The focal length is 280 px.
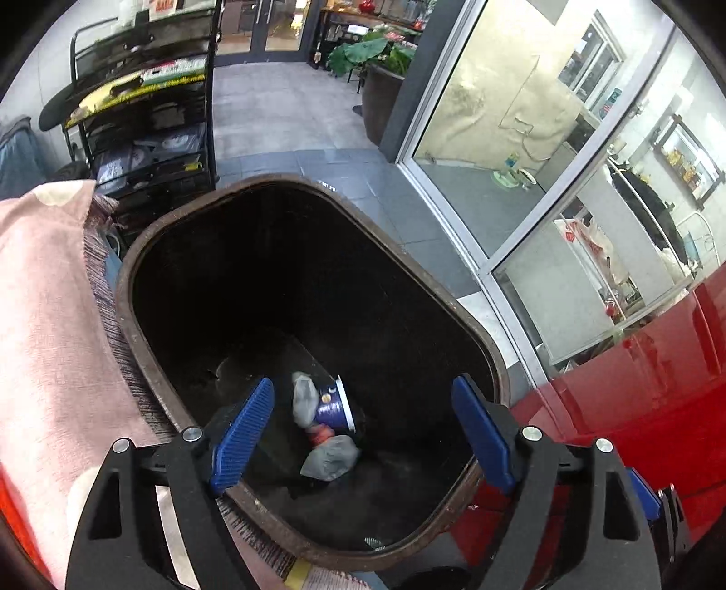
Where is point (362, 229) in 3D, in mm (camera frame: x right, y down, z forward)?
(-2, -65, 235)

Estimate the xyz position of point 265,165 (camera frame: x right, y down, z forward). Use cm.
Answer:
(-50.4, -70.8, 123.3)

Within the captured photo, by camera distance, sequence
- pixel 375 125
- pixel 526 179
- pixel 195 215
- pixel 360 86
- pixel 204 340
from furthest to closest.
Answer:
pixel 360 86 → pixel 526 179 → pixel 375 125 → pixel 204 340 → pixel 195 215

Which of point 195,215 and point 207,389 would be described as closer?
point 195,215

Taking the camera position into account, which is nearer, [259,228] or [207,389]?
[259,228]

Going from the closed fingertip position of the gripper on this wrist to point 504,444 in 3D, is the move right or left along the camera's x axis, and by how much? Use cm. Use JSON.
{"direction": "right", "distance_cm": 4.1}

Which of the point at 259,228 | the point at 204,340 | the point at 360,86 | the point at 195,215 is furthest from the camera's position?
the point at 360,86

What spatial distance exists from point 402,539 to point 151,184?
0.73 meters

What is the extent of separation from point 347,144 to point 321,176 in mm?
646

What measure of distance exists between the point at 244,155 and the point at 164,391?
5.011 feet

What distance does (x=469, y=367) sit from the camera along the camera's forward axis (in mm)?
224

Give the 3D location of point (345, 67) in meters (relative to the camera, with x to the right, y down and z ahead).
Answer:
(-0.121, -1.544, 1.327)

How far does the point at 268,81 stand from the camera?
7.047ft

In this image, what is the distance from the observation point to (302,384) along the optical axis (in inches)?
15.22

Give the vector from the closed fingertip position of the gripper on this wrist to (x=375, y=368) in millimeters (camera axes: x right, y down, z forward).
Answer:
(14, 45, 211)

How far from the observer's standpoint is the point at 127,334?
0.418 feet

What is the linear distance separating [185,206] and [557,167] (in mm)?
2660

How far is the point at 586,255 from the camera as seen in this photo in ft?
2.55

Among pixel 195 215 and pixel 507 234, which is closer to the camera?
pixel 195 215

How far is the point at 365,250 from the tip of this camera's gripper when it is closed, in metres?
0.14

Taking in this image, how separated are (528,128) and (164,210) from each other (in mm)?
2135

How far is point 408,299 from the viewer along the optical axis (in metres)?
0.24

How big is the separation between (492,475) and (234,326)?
38.5 centimetres

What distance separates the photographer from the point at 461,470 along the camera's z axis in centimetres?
18.4

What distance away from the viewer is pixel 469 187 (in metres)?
1.45

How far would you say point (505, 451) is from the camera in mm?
63

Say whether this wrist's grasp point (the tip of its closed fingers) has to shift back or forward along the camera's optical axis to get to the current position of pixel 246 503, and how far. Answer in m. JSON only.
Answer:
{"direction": "back", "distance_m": 0.021}
